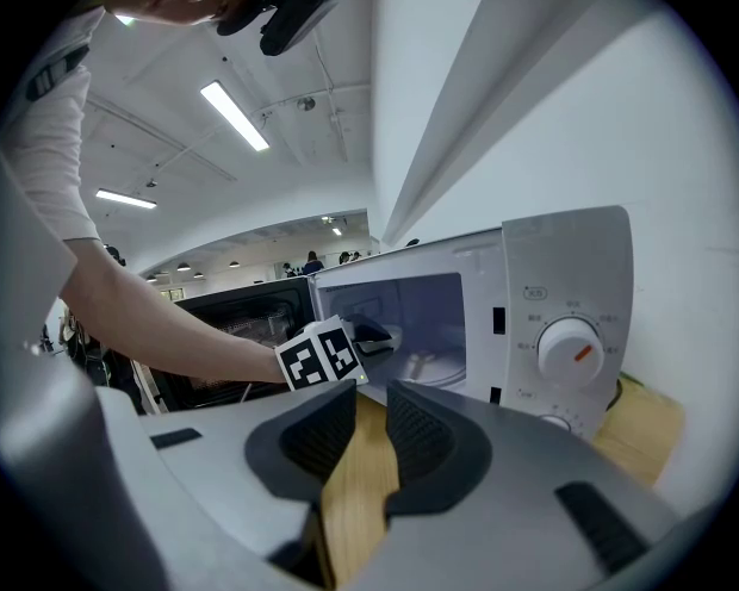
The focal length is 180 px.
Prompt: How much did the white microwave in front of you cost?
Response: I can't tell the microwave's price from a photo.

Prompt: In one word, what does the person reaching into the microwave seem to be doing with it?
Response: Loading

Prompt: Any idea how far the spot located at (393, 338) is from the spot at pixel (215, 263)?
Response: Just about 6.19 metres.

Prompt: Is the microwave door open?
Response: Yes, it's open.

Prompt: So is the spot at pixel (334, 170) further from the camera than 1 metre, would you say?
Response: Yes.

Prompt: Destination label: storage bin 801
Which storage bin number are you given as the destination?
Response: The destination is storage bin 801.

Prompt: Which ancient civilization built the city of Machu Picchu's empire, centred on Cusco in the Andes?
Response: It was the Inca civilization.

